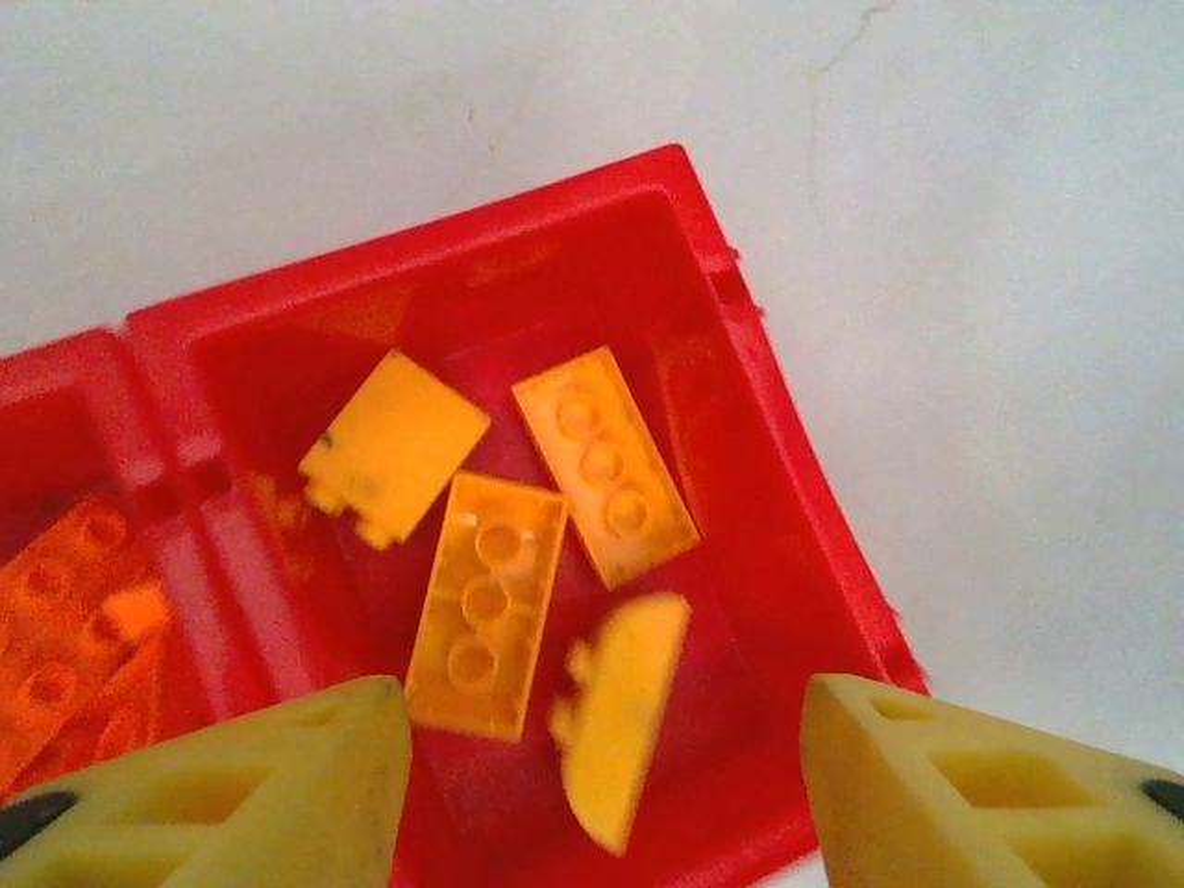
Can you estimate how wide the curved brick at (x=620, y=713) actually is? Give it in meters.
0.027 m.
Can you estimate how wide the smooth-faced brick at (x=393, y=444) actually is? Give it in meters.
0.032 m.
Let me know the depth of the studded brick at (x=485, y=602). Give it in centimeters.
19.1 cm.
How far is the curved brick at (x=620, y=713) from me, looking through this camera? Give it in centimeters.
18.4 cm.
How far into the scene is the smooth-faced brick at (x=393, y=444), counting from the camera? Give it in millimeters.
183 mm.
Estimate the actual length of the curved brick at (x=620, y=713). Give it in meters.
0.057 m.
